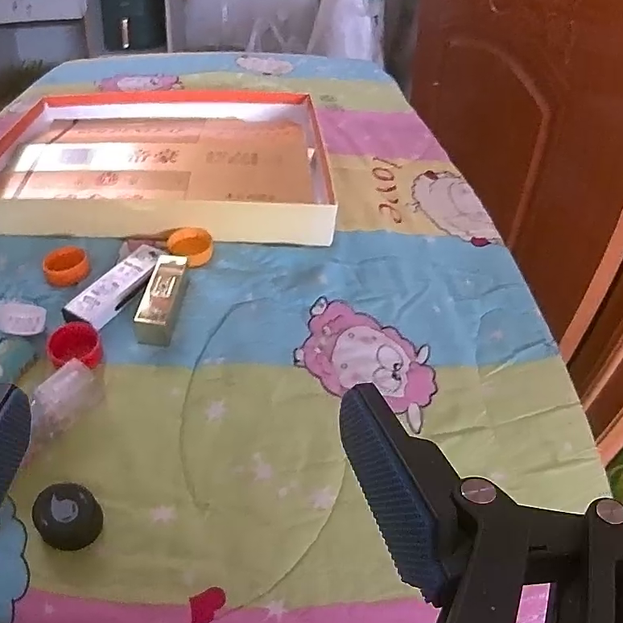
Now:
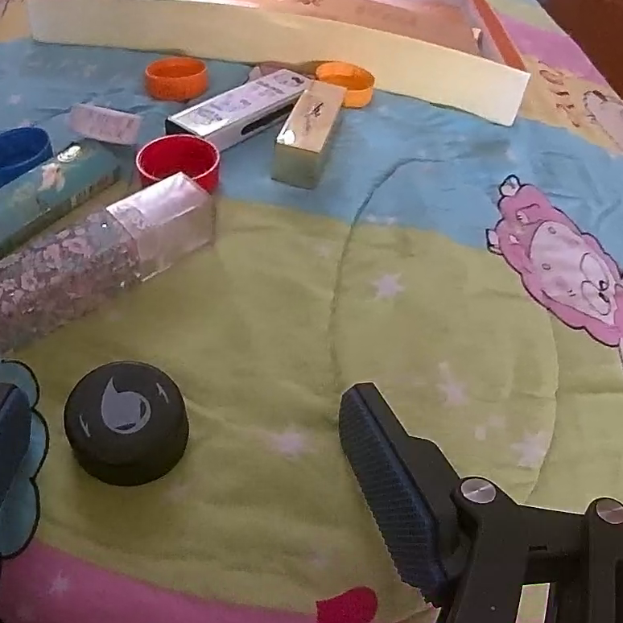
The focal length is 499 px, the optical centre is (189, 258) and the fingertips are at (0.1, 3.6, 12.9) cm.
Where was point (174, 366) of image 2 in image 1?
[90, 481]
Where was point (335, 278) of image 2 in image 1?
[182, 411]
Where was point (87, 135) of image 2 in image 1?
[10, 332]
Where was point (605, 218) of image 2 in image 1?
[408, 307]
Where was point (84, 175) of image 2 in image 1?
[14, 363]
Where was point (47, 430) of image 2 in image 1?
[24, 527]
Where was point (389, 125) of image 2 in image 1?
[225, 276]
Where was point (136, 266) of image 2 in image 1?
[58, 423]
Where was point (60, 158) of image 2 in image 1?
out of view
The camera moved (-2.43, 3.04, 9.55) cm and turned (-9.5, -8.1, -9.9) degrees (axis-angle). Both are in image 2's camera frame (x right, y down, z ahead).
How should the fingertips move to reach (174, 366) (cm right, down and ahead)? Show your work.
In image 1: (90, 481)
Lens distortion: too large to triangulate
Estimated depth ≈ 13.3 cm
Right of the camera = (x - centre x) · depth / focal length = (174 - 189) · 13.3 / 499 = -0.4 cm
Down from the camera = (y - centre y) · depth / focal length = (366 - 258) · 13.3 / 499 = 2.9 cm
Offset = (right, down, depth) - fingertips = (-0.4, 2.9, 13.3) - (0.1, 3.6, 12.9) = (-0.5, -0.7, 0.4) cm
Between the fingers? maybe
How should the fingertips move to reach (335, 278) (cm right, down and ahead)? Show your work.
In image 1: (182, 411)
Lens distortion: small
Without the rotation = (182, 411) rotated by (9.5, 8.1, 9.9) degrees = (233, 328)
Parallax in x = 233 - 335 = -102 px
Pixels from centre = 233 - 189 = 44 px
Depth = (focal length · move right - pixels from centre · move ahead) / parallax = (499 · (-2.43) - 44 · 9.55) / (-102) = (-1212.57 - 420.2) / (-102) = -1632.77 / (-102) = 16.0 cm
Right of the camera = (x - centre x) · depth / focal length = (335 - 189) · 16.0 / 499 = 4.7 cm
Down from the camera = (y - centre y) · depth / focal length = (278 - 258) · 16.0 / 499 = 0.6 cm
Offset = (right, down, depth) - fingertips = (4.7, 0.6, 16.0) - (0.1, 3.6, 12.9) = (4.6, -3.0, 3.1) cm
Between the fingers? no
